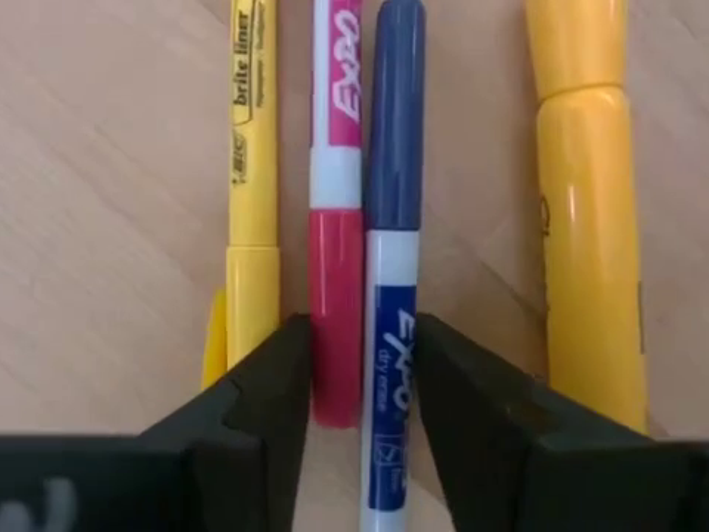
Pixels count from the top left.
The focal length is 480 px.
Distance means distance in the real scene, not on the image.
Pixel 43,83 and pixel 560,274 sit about 11.1 centimetres from each other.
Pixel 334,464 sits 10.6 centimetres from the camera.
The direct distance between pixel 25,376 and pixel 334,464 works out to 7.1 centimetres.
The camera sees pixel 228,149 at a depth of 9.7 centimetres.
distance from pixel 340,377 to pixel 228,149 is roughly 5.1 centimetres
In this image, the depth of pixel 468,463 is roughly 8.1 centimetres.
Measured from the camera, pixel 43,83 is 9.5 centimetres away.
